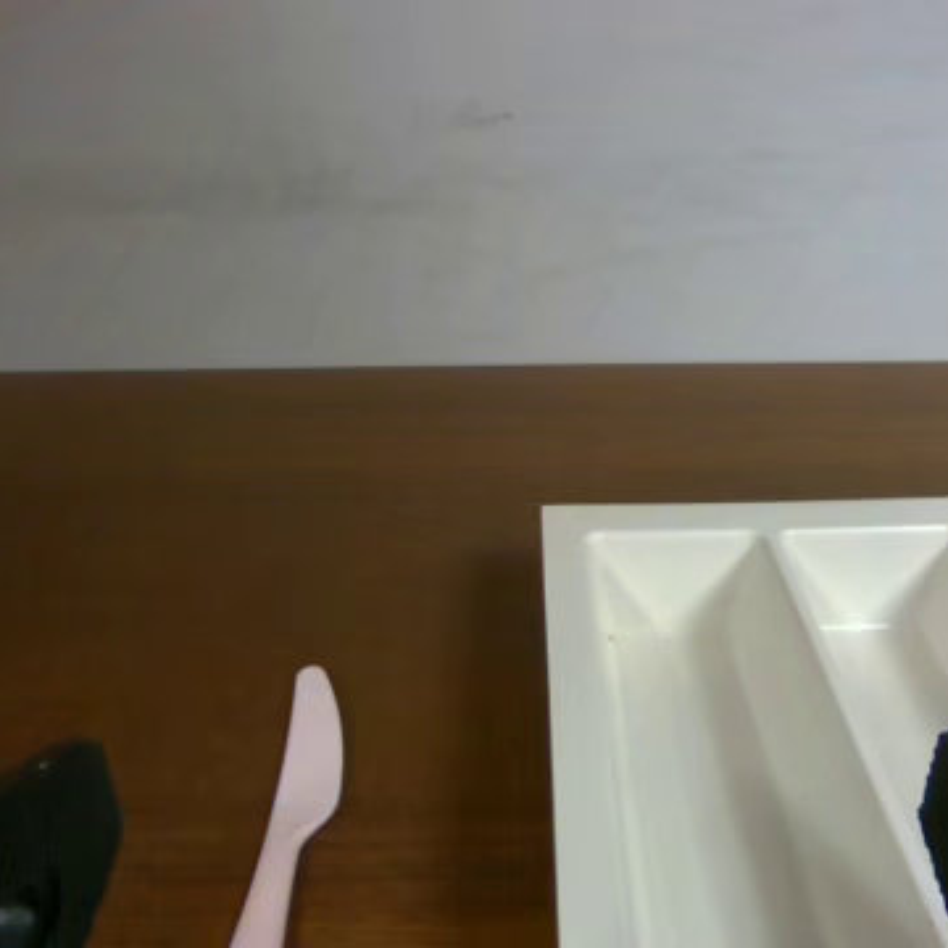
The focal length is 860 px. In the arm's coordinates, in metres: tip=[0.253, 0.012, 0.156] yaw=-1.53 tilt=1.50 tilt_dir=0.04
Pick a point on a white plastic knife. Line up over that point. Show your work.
White plastic knife: pixel (293, 830)
Going straight down, the gripper lands: below the image
Offset right in the image ≈ -0.078 m
Offset up in the image ≈ 0.118 m
Image right, in the arm's axes = (cos(yaw), sin(yaw)) = (cos(-1.53), sin(-1.53)) = (0.041, -0.999)
Image up, in the arm's axes = (-sin(yaw), cos(yaw)) = (0.999, 0.041)
Move = offset right × image right + offset up × image up = -0.078 × (0.041, -0.999) + 0.118 × (0.999, 0.041) = (0.115, 0.083) m
New position = tip + move = (0.253, 0.012) + (0.115, 0.083) = (0.368, 0.095) m
Length of the move = √(0.115² + 0.083²) = 0.142 m
Already lined up (within 0.02 m)? 0.142 ≥ 0.02, so no
